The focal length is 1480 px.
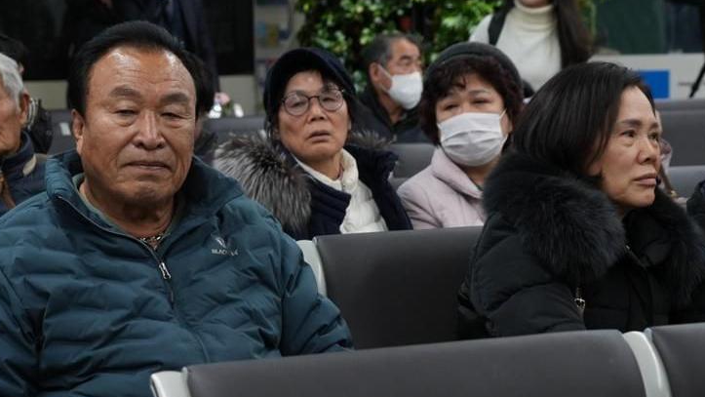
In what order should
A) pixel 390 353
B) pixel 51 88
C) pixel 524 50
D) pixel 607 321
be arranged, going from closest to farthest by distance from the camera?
pixel 390 353, pixel 607 321, pixel 524 50, pixel 51 88

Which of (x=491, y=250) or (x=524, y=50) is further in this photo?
(x=524, y=50)

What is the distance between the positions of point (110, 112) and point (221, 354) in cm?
46

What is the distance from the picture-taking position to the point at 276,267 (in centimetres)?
256

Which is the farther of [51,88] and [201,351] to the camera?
[51,88]

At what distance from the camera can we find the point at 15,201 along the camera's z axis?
3.72 metres

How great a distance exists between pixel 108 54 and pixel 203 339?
0.52 m

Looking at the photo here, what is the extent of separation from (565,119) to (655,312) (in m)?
0.42

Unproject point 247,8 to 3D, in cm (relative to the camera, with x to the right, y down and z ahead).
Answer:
(-94, -169, 1318)

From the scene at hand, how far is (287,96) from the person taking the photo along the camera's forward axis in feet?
13.1

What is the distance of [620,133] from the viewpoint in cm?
288

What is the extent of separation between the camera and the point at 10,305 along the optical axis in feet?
7.63

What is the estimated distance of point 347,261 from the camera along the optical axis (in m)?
3.11

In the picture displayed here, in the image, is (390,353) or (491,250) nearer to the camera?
(390,353)

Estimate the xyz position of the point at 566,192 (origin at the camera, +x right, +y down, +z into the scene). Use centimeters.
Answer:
(39, -1, 273)

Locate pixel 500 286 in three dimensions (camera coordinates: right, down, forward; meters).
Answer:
(0.27, 0.16, 2.72)

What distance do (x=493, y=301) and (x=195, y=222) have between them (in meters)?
0.59

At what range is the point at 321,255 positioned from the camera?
10.1 feet

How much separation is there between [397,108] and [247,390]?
4.74 m

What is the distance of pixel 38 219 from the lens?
7.90ft

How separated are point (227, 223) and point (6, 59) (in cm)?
159

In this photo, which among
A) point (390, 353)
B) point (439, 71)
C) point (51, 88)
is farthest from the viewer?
point (51, 88)

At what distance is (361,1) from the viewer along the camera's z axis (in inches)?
367
